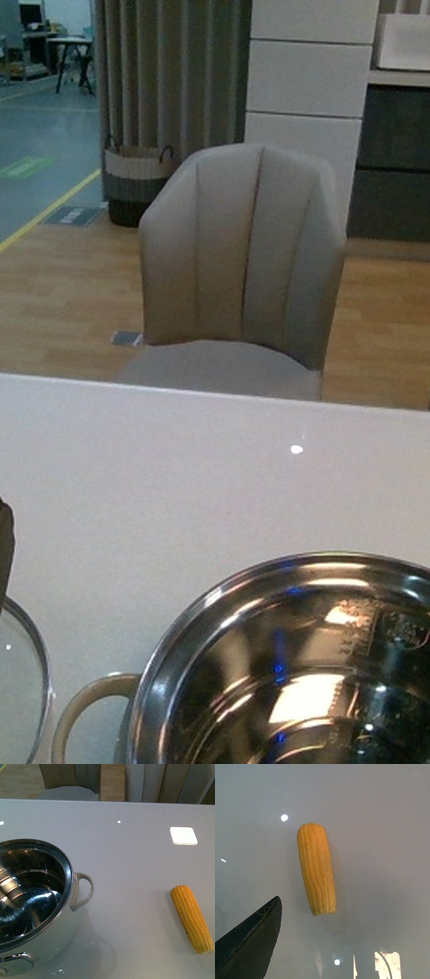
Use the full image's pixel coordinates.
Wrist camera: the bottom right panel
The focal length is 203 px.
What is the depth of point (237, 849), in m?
0.385
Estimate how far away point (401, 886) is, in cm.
34.8
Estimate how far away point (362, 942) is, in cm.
32.0
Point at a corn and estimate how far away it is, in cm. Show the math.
Position in the image: (317, 868)
Edge pixels: (301, 871), (332, 866)
Span in the image = sqrt((332 - 301)^2 + (871 - 866)^2) = 31 px
True span: about 4.9 cm
Depth = focal length * true span / span in the image = 203 * 4.9 / 31 = 32.1 cm
